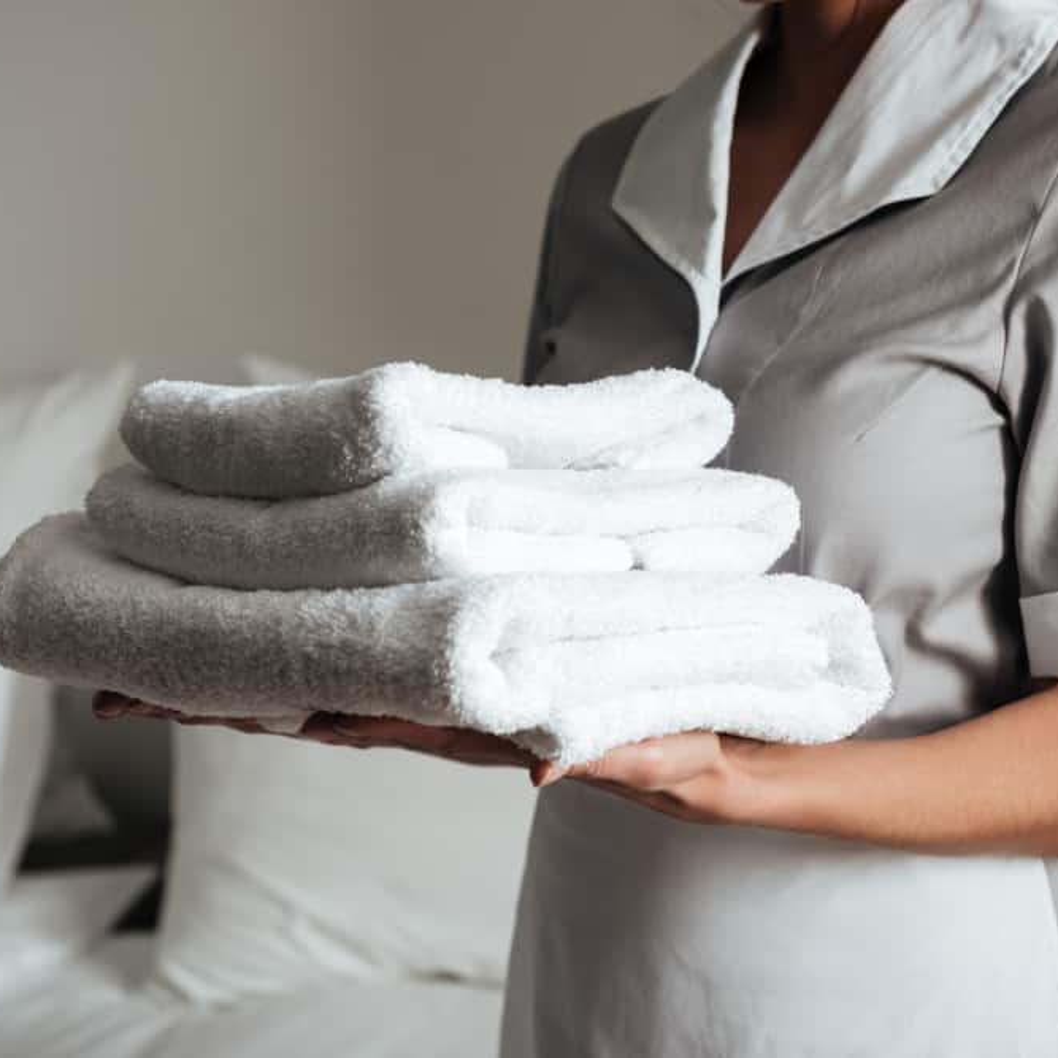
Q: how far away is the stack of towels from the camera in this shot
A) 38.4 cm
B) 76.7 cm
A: B) 76.7 cm
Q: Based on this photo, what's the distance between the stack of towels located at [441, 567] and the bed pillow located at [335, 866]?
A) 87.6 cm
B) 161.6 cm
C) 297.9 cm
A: A) 87.6 cm
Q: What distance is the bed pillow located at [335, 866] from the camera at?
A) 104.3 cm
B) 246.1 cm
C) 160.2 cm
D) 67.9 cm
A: C) 160.2 cm
